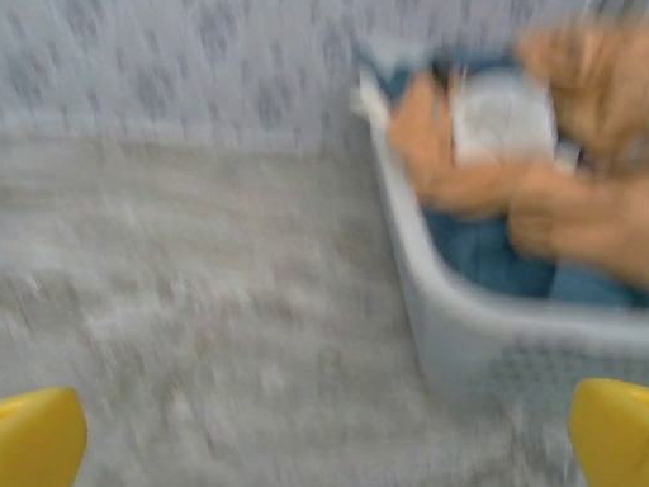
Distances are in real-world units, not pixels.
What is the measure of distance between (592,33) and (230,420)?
0.895 feet

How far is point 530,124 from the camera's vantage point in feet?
0.80

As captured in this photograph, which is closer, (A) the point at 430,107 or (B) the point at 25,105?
(A) the point at 430,107

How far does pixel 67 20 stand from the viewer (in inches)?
16.75

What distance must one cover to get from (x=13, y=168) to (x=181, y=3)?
20.0cm

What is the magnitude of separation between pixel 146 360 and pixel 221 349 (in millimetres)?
41

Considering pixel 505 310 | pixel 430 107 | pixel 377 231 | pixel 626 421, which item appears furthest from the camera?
pixel 377 231

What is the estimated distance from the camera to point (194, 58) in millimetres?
458

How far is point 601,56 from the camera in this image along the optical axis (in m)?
0.24

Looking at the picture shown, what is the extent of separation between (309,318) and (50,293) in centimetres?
15.9

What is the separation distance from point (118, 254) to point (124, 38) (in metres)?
0.23

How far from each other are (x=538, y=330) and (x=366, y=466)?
0.363 feet

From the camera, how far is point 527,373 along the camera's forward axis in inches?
9.94

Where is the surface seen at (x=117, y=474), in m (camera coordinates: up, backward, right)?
(-0.103, -0.223, -0.092)

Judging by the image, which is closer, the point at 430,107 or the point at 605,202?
the point at 605,202

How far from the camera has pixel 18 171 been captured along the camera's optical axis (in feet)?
1.28

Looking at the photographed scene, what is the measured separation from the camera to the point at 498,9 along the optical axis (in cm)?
46.2

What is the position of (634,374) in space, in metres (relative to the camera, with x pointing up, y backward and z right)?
(-0.065, -0.246, 0.153)

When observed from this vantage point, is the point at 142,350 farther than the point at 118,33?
No

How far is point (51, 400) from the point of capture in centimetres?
8.7

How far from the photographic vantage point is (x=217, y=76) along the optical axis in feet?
1.55

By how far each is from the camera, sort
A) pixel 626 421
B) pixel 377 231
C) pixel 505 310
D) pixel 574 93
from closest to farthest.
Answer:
pixel 626 421 → pixel 505 310 → pixel 574 93 → pixel 377 231

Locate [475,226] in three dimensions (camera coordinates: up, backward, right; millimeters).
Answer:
(9, -249, 76)
